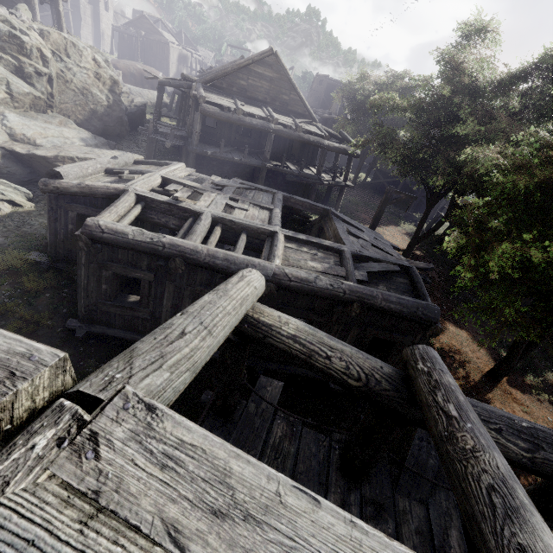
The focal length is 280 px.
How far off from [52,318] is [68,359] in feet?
26.5

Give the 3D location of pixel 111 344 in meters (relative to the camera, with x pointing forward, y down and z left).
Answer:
(7.57, 1.86, 4.51)

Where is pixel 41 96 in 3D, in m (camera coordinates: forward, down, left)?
(15.26, -9.94, 12.99)

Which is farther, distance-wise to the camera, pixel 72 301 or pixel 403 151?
pixel 403 151

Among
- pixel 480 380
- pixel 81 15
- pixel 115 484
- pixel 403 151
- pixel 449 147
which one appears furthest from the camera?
pixel 81 15

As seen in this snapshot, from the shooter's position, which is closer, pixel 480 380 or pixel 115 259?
pixel 115 259

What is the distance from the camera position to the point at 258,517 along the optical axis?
1.06m

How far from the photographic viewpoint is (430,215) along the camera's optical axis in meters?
29.2

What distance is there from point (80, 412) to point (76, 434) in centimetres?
8

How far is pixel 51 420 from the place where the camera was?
1.09 m

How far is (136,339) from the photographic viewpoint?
753 cm

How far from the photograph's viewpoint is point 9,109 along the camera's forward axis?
45.3 ft

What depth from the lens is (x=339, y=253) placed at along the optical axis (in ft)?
28.2

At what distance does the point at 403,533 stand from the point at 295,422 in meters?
2.02

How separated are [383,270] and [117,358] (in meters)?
7.82

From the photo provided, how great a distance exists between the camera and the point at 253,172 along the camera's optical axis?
20.4 meters

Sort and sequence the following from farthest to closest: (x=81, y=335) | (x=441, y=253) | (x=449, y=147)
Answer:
(x=441, y=253)
(x=449, y=147)
(x=81, y=335)

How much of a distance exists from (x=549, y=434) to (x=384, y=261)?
609 cm

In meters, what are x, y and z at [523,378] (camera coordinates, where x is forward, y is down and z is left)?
(11.96, 4.39, -10.67)

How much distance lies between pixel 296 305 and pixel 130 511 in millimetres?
6183

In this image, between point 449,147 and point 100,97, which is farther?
point 100,97

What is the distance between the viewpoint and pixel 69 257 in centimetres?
908

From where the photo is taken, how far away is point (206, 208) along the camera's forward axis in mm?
8359
